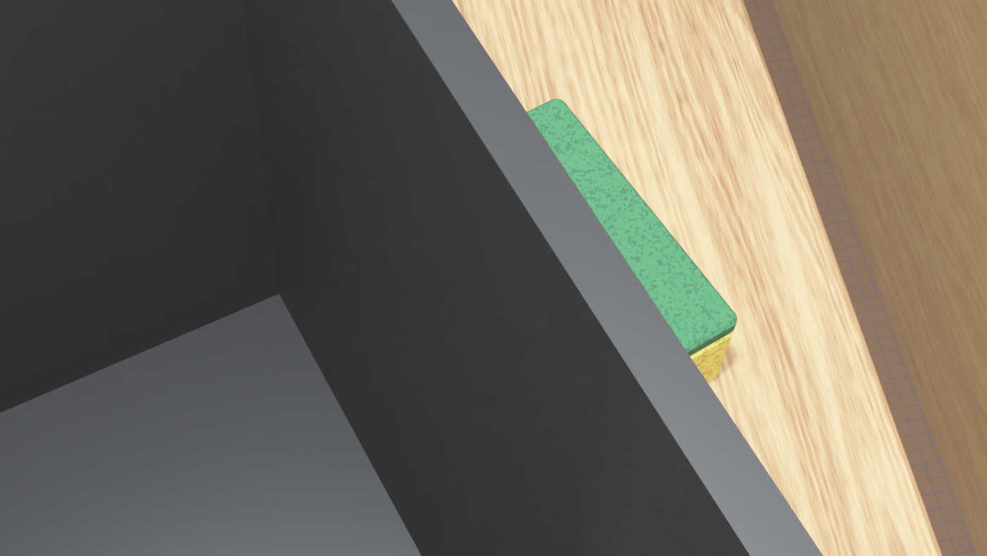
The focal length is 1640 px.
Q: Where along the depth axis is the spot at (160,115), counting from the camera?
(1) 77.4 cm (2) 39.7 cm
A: (2) 39.7 cm
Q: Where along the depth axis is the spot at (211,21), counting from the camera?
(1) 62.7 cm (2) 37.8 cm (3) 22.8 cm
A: (2) 37.8 cm
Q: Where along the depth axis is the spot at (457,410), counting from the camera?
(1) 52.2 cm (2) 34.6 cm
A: (2) 34.6 cm
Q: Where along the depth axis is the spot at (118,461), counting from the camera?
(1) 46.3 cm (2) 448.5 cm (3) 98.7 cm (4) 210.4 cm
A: (1) 46.3 cm
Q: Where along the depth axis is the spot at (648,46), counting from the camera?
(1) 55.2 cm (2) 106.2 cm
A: (1) 55.2 cm
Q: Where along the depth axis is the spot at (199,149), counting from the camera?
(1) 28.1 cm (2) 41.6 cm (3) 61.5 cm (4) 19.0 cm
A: (2) 41.6 cm
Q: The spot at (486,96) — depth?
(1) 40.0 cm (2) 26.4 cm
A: (2) 26.4 cm
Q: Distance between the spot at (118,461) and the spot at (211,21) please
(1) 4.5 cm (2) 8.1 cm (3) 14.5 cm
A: (3) 14.5 cm
